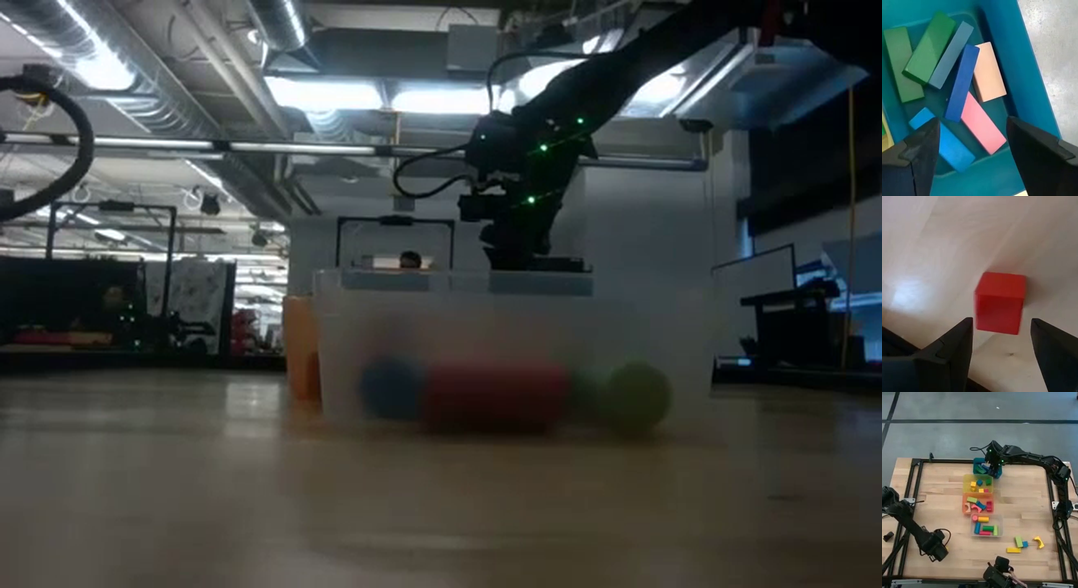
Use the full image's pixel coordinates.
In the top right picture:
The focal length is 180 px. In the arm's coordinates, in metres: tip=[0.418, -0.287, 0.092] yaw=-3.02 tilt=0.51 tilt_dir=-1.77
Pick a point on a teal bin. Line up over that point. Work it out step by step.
Teal bin: at (1037, 103)
Where the gripper would land: (950, 125)
Gap right in the image ~ 0.071 m
Gap up in the image ~ 0.021 m
Image right, in the arm's axes = (cos(yaw), sin(yaw)) = (cos(-3.02), sin(-3.02)) = (-0.993, -0.121)
Image up, in the arm's axes = (-sin(yaw), cos(yaw)) = (0.121, -0.993)
Move = gap right * image right + gap up * image up = 0.071 * (-0.993, -0.121) + 0.021 * (0.121, -0.993) = (-0.068, -0.029) m
Target = tip + move = (0.418, -0.287) + (-0.068, -0.029) = (0.350, -0.316) m
Distance to move = sqrt((-0.068)**2 + (-0.029)**2) = 0.074 m
Lined up before the move (within 0.02 m)? 0.074 >= 0.02, so no
